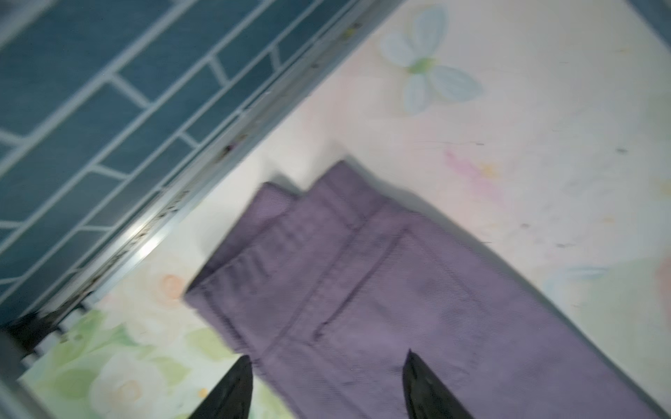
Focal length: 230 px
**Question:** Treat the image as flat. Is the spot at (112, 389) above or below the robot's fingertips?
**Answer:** below

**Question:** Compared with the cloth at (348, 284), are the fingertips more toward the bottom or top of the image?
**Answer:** bottom

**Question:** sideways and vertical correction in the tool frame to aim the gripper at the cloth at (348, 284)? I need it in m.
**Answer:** right by 0.022 meters, down by 0.060 meters

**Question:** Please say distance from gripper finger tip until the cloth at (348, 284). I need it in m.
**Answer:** ~0.132 meters

